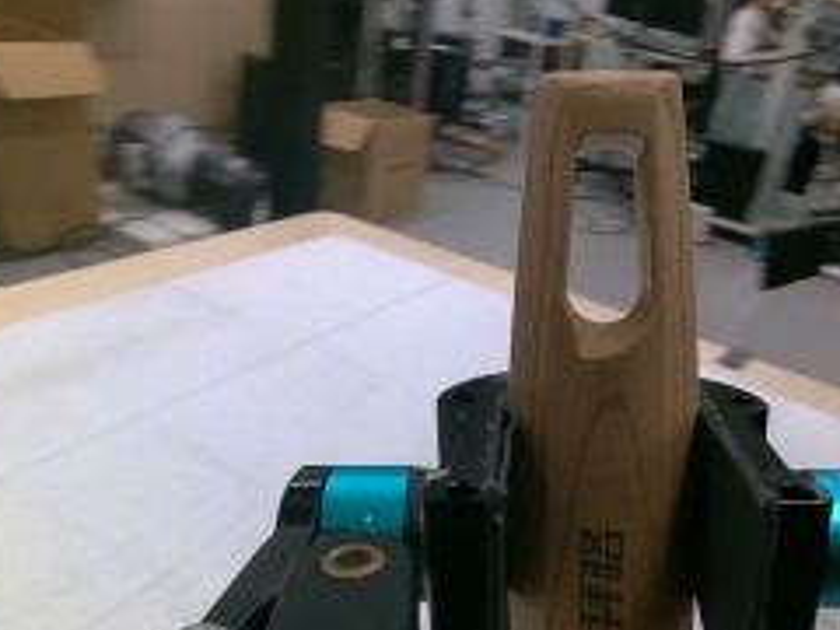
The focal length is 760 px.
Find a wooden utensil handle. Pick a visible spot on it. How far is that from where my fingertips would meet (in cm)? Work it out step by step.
Where the fingertips would meet: pixel (591, 448), depth ≈ 11.2 cm
Wooden utensil handle: pixel (596, 421), depth ≈ 7.8 cm
Forward = object depth - fingertip depth = 7.8 - 11.2 = -3.4 cm
Right of the fingertips ≈ -0.3 cm
Down from the fingertips ≈ -0.5 cm
Straight-line distance = sqrt(forward^2 + right^2 + down^2) = sqrt((-3.4)^2 + (-0.3)^2 + (-0.5)^2) = 3.4 cm
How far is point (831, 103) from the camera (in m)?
3.31
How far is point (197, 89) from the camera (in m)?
2.98
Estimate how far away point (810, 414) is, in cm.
56.9
